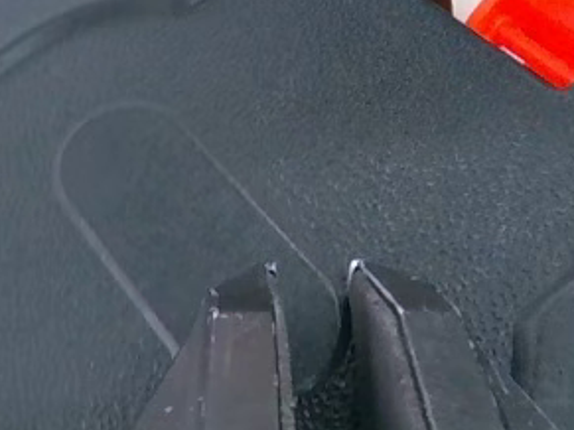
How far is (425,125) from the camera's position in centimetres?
12.2

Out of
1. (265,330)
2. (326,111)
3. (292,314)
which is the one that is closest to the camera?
(265,330)

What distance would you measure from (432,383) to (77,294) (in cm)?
6.1

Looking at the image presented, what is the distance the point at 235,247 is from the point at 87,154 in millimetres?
34

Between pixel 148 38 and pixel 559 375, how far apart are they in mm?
89

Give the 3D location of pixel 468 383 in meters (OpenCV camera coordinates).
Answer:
(0.016, 0.015, 0.071)

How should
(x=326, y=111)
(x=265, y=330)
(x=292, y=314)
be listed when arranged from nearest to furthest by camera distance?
(x=265, y=330) → (x=292, y=314) → (x=326, y=111)

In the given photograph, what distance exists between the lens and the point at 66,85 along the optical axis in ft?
0.450

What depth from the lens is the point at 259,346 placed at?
73 mm

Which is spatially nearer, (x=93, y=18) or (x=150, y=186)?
(x=150, y=186)

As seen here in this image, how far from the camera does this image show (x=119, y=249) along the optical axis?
11.6 cm

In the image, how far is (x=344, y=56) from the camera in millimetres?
131

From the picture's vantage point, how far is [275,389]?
2.67 inches

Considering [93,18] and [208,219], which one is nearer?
[208,219]

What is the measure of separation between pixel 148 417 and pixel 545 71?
0.097m

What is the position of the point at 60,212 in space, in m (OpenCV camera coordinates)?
(-0.036, 0.000, 0.122)

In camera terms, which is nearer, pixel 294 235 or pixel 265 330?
pixel 265 330

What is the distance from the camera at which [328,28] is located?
13.5 centimetres

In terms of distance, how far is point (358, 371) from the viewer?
94 mm

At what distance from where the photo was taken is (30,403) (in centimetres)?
10.4

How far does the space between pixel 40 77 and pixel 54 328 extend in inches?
2.01

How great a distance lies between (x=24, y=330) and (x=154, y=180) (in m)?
0.030

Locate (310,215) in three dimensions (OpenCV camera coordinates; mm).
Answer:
(3, 0, 114)
